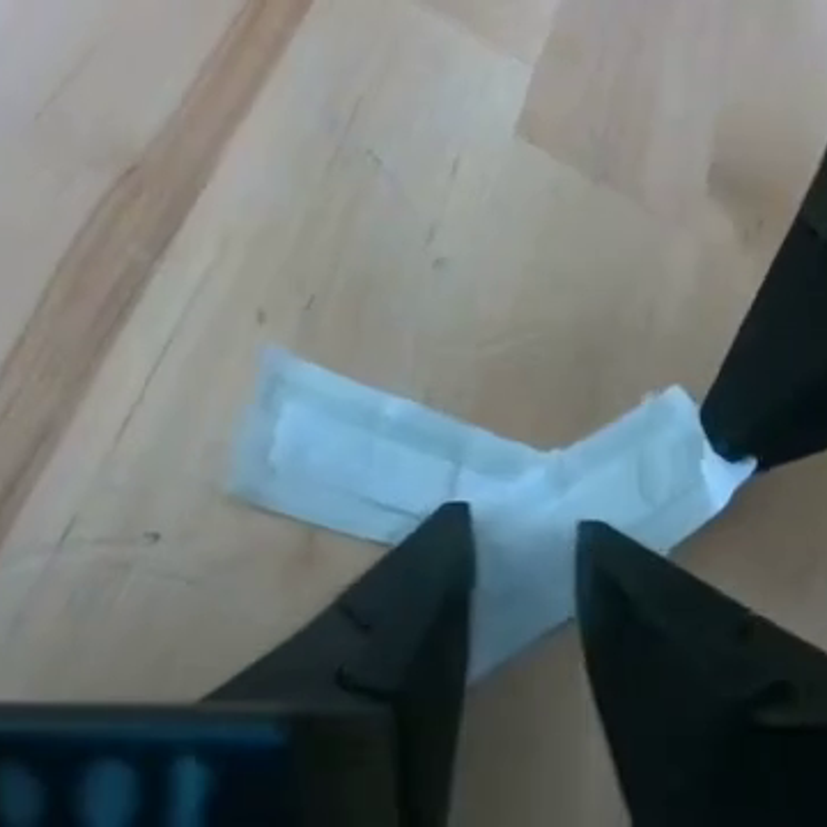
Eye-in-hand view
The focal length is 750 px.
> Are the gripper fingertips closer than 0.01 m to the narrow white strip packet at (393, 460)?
No.
